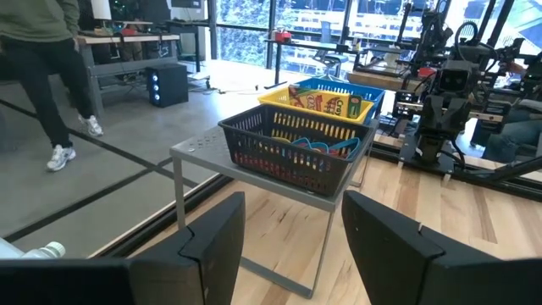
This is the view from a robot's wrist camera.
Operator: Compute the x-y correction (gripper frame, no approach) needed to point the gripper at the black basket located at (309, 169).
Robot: 2.6 cm to the right, 5.3 cm down.
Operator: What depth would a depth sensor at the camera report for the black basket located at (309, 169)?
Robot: Approx. 27.7 cm.
